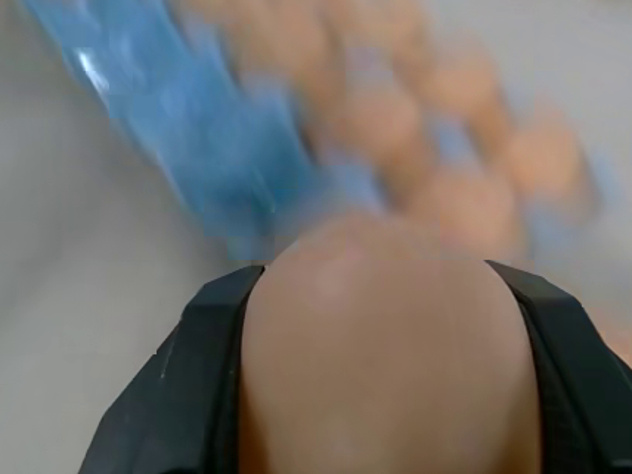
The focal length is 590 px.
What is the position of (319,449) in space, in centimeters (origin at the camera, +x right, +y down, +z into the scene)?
(0.0, 2.2, 6.1)

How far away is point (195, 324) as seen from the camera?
0.071 meters

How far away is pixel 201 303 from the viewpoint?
2.97 inches

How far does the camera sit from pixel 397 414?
60 millimetres

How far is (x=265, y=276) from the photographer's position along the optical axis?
0.079 meters

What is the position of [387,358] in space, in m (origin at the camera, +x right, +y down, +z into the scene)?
(0.008, 0.013, 0.063)

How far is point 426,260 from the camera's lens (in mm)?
72

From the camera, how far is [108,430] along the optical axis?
6.0 cm

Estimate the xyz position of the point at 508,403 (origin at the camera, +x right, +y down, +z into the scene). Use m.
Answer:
(0.021, 0.019, 0.064)

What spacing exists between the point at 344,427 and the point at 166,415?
1.8 centimetres

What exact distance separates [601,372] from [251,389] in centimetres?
3.9

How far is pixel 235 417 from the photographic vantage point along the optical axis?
66mm

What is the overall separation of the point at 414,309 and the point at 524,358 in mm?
14

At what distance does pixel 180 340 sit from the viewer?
0.069 metres

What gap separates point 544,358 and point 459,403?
1.2 centimetres

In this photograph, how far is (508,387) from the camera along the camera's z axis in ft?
0.211
